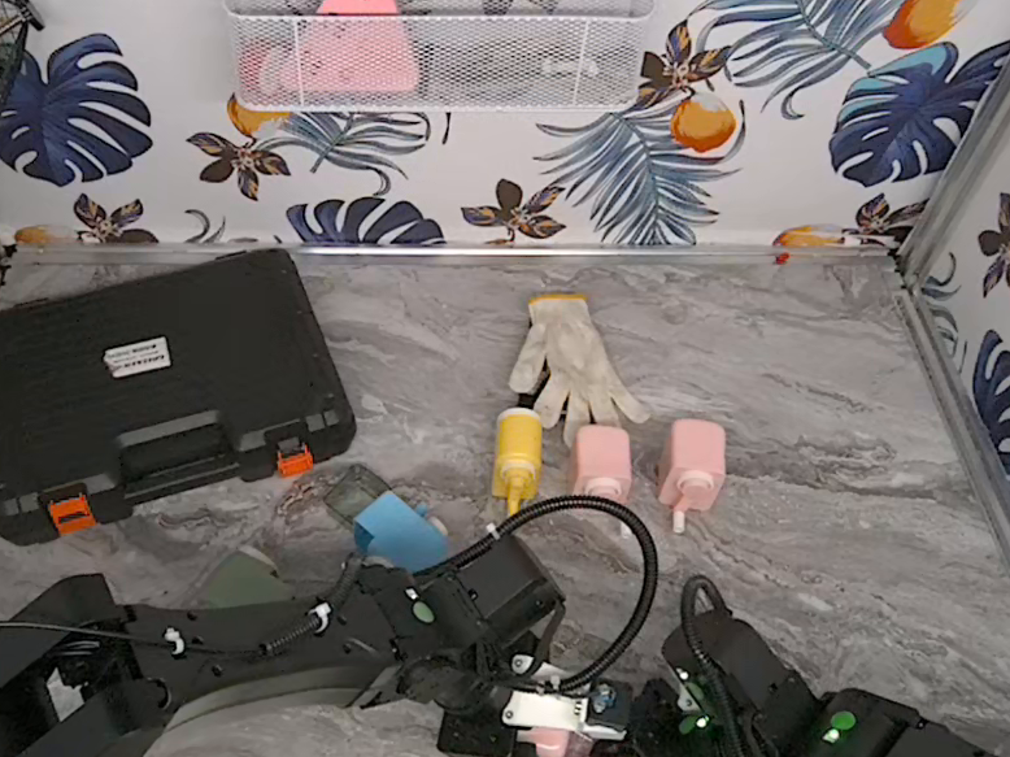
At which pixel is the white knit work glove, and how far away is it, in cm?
(567, 353), 110.5 cm
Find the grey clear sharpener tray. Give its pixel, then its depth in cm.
(352, 487), 102.1 cm
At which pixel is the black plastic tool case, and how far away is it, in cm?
(96, 400), 102.1 cm
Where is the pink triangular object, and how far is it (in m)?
(357, 43), 0.922 m
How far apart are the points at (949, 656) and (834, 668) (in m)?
0.11
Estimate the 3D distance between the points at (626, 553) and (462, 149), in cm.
51.0
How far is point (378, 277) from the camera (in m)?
1.23
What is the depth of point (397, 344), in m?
1.16
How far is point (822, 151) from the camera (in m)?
1.16
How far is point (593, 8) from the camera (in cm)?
96.6
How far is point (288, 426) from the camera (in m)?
0.99
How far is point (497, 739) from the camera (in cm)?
72.6
